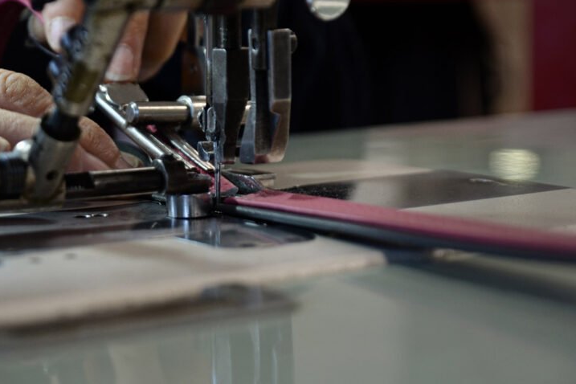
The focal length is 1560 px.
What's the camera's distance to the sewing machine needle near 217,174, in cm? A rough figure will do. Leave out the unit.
51
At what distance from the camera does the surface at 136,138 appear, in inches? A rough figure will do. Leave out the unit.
21
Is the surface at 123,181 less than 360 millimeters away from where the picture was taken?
no
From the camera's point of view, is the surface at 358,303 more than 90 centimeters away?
no
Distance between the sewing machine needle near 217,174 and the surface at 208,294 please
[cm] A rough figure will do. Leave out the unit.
9
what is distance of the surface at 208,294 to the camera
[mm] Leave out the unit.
415
